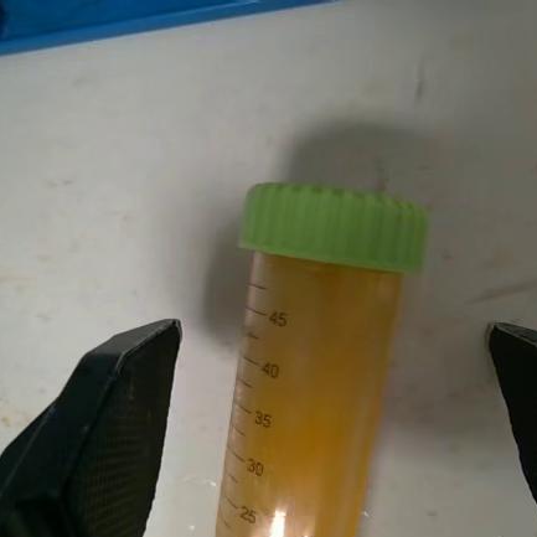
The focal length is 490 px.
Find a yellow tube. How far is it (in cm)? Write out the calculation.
Location: (314, 411)
Endpoints: (234, 387), (381, 402)
Apparent size = √((381 - 234)² + (402 - 387)²) = 148 px
Actual size ≈ 2.8 cm
Distance from the camera = focal length · actual size / apparent size = 490 · 2.8 / 148 = 9.3 cm
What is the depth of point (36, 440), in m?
0.06
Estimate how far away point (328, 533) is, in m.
0.09
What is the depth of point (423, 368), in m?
0.10
